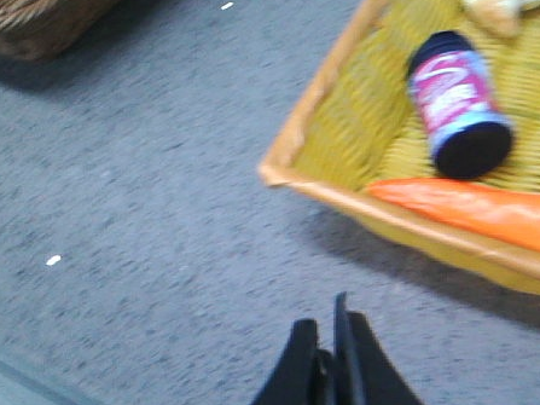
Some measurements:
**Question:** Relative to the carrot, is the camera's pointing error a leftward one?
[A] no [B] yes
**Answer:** B

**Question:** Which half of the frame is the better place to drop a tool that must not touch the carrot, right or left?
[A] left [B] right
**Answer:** A

